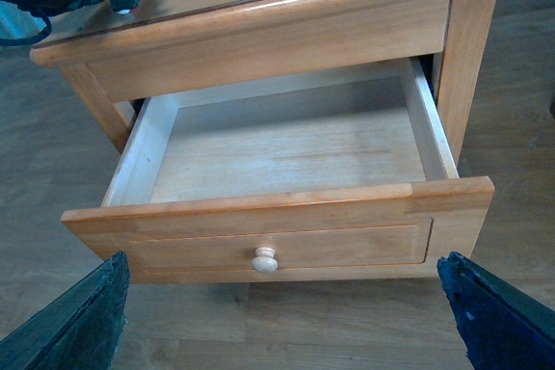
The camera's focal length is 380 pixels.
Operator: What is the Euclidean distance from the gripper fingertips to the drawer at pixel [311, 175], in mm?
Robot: About 362 millimetres.
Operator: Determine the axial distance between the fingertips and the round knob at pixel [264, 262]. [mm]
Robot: About 184 millimetres.
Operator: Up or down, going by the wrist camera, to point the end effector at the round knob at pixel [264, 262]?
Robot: Down.
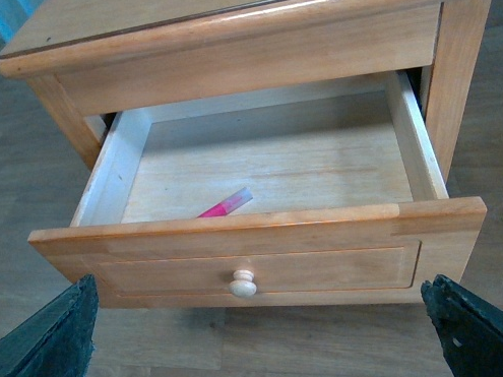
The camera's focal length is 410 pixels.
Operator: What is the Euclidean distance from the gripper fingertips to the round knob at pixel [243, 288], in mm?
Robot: About 253 millimetres.
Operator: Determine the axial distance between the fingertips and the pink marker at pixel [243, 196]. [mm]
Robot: About 325 millimetres.
